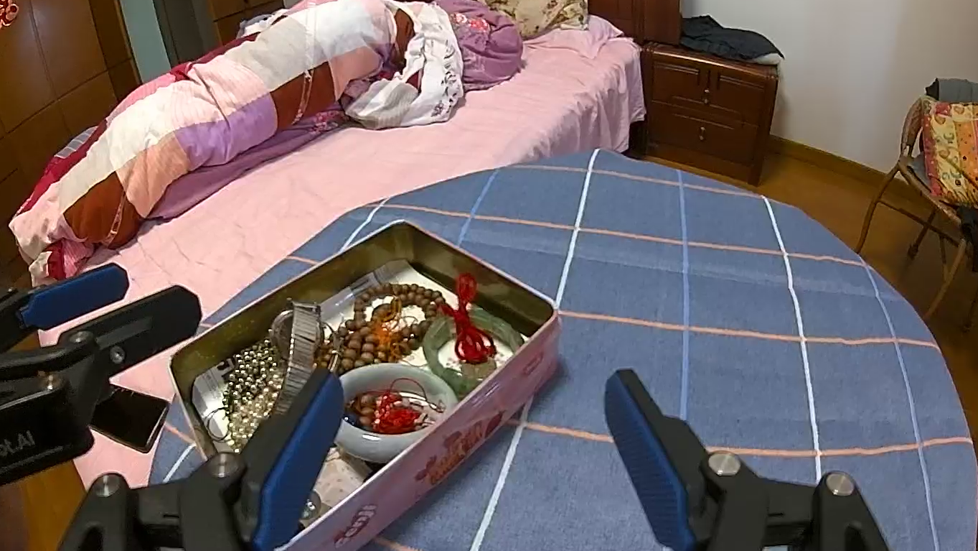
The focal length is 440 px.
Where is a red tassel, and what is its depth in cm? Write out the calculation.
Pixel: (472, 343)
Edge pixels: (456, 287), (478, 362)
Apparent size = sqrt((478 - 456)**2 + (362 - 287)**2) = 78 px
Real size ~ 5.0 cm
Distance from the camera = focal length * real size / apparent size = 440 * 5.0 / 78 = 28.2 cm
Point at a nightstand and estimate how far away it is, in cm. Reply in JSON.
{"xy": [707, 106], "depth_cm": 138.2}
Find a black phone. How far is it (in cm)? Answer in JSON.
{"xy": [129, 417], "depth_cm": 40.2}
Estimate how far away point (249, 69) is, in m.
0.81
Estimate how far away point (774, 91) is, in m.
1.19
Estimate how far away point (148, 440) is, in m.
0.38
